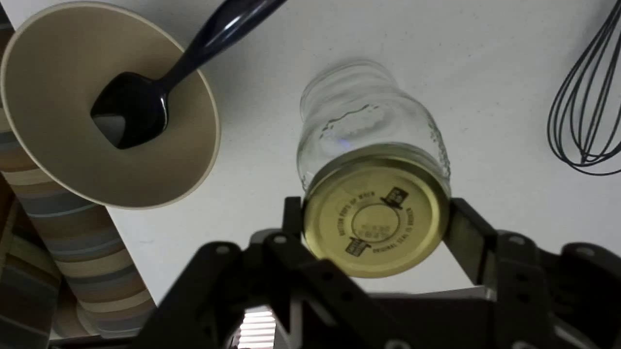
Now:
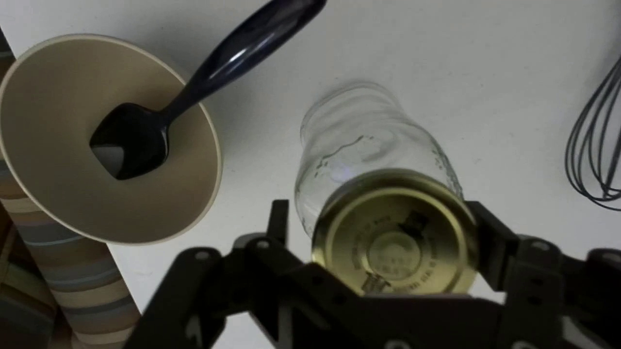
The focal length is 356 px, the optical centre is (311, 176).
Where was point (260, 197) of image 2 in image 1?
[259, 164]
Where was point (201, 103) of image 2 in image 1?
[199, 71]
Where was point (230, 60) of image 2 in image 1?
[225, 27]
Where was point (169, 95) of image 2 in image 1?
[168, 63]
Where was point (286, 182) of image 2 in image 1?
[285, 152]
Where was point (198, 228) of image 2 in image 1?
[197, 192]
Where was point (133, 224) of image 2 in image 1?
[135, 190]
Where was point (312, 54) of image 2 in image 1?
[306, 24]
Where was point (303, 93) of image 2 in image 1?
[298, 63]
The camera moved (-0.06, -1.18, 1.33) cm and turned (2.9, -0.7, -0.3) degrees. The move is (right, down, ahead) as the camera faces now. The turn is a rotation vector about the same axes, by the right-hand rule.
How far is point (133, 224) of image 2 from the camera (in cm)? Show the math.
In image 1: (135, 190)
Lens distortion: small
Without the rotation = (135, 190) rotated by (-2.9, 0.7, 0.3) degrees = (140, 207)
Disparity in y = 207 - 224 = -17 px
Pixels from centre = 207 - 176 = 31 px
Depth = (focal length × move down - pixels from centre × move ahead) / disparity = (356 × (-1.18) - 31 × 1.33) / (-17) = (-420.08 - 41.23) / (-17) = -461.31 / (-17) = 27.1 cm
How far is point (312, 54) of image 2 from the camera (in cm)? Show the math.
In image 1: (306, 24)
Lens distortion: small
Without the rotation = (306, 24) rotated by (-2.9, 0.7, 0.3) degrees = (311, 45)
Disparity in y = 45 - 54 = -9 px, too small to triangulate
Depth by eye ≈ 27.4 cm
